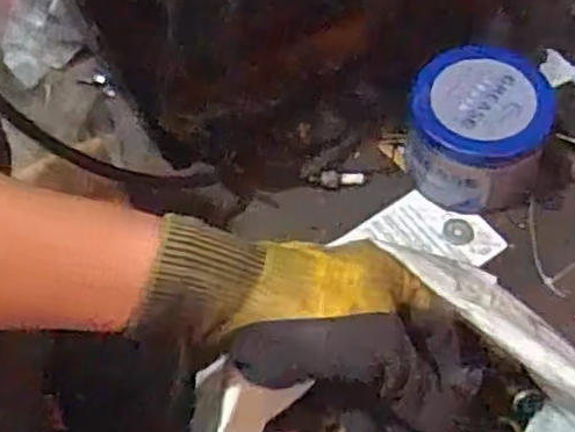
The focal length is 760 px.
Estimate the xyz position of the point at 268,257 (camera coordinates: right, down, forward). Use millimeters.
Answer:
(-9, 19, 358)

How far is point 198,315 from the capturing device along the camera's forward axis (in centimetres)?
36.0

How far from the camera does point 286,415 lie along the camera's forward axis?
0.51 meters

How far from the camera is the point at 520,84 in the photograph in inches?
26.34

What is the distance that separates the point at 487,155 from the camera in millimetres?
642

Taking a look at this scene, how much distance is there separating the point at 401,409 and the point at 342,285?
0.18 m

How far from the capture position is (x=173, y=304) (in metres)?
0.36

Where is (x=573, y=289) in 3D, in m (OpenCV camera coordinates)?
(0.252, 0.065, 0.665)

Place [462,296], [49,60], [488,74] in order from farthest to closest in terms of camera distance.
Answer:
[49,60]
[488,74]
[462,296]

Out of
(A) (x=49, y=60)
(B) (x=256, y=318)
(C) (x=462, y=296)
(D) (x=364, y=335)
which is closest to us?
(B) (x=256, y=318)

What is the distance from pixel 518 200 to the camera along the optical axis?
718 millimetres

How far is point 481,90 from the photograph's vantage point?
2.199ft

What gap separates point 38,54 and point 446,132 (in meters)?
0.45

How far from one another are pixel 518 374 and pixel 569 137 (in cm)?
28.2

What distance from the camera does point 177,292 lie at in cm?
35.2

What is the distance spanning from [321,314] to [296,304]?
0.040 ft

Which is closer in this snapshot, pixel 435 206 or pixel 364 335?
pixel 364 335

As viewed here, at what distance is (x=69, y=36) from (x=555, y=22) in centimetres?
53.4

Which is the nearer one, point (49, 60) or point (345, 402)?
point (345, 402)

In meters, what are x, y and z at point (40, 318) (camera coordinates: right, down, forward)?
(-0.112, 0.047, 0.351)

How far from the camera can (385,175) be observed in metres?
0.74

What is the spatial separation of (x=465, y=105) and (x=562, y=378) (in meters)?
0.30

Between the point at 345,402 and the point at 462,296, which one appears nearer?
the point at 462,296
